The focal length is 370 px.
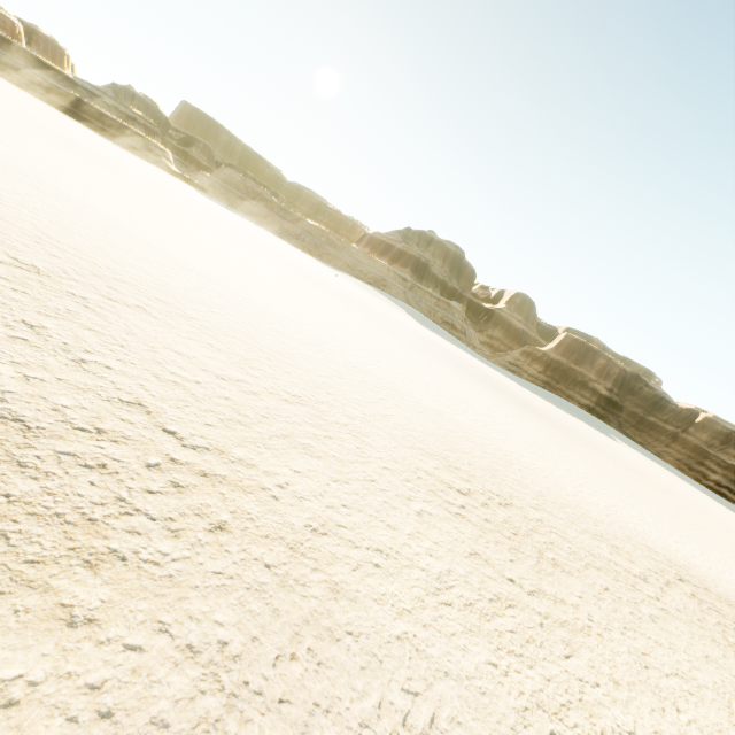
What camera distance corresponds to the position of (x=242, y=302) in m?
8.93

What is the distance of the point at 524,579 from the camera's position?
4.05 metres

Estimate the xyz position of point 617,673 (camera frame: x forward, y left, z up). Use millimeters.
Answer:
(3391, -2305, -2824)

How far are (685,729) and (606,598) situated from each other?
158cm

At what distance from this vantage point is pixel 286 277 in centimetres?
1967

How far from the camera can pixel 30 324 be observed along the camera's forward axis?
347cm

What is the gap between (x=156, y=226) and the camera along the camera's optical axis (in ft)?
40.3

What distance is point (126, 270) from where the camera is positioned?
6.45 m

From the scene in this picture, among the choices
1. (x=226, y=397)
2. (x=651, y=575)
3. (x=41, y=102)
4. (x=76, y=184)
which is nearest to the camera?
(x=226, y=397)

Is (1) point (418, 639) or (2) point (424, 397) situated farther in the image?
(2) point (424, 397)

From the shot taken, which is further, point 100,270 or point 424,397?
point 424,397

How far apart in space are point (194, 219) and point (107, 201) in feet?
34.9

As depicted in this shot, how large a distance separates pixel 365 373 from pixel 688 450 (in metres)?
91.3

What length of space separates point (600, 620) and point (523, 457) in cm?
599

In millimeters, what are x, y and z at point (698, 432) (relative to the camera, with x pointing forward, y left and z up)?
(73438, -66208, -12966)

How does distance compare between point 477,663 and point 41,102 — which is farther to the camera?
point 41,102

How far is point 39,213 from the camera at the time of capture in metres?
6.79

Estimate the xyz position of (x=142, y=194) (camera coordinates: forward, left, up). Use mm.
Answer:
(19078, 11656, 8973)

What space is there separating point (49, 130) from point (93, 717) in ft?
116

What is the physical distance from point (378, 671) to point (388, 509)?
1.73m

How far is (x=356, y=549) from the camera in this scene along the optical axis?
3.04 m

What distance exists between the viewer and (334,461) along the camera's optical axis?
4199 mm

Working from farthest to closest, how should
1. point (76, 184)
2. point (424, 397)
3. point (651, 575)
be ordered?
point (76, 184) > point (424, 397) > point (651, 575)
